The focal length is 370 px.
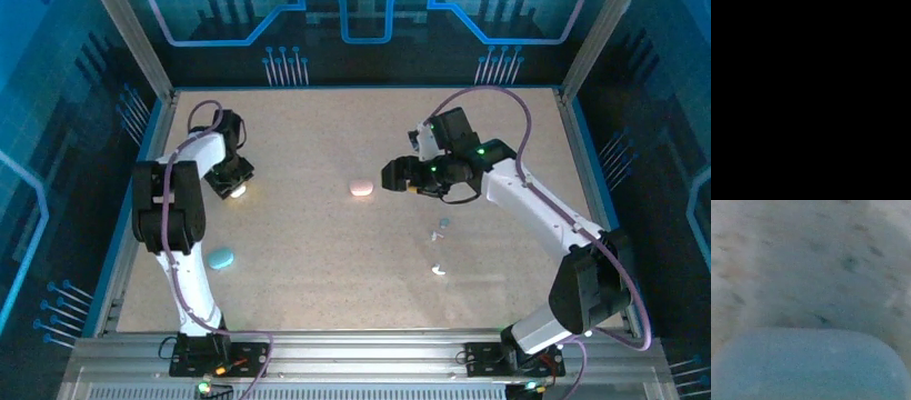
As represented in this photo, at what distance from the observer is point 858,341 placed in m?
0.07

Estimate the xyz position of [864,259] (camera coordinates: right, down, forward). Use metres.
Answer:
(0.013, -0.009, 0.088)

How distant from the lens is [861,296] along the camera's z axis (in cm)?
9.0

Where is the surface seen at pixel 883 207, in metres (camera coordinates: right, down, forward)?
(0.017, -0.021, 0.086)

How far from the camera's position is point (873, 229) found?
0.284 feet

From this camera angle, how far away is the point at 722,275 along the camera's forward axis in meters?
0.09

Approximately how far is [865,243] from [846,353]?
29mm

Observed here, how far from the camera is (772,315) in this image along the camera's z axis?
0.298 ft

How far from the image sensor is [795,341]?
0.238 feet

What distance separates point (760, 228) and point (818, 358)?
0.113 feet

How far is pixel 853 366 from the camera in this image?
0.229 ft

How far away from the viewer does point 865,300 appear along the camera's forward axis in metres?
0.09

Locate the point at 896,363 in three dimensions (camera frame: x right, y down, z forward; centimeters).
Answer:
(1.7, 1.3, 7.5)

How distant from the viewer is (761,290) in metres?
0.09

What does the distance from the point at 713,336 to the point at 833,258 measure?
35 mm

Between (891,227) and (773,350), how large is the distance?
40mm

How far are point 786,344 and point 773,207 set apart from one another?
0.03 m
